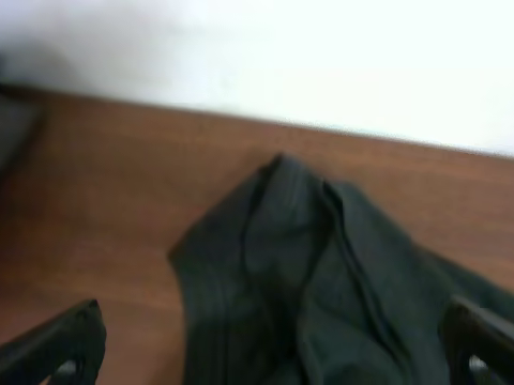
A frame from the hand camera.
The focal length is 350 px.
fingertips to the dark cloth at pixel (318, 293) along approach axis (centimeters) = 7.1
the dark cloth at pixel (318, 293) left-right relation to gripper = right
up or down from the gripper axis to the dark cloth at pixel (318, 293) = down
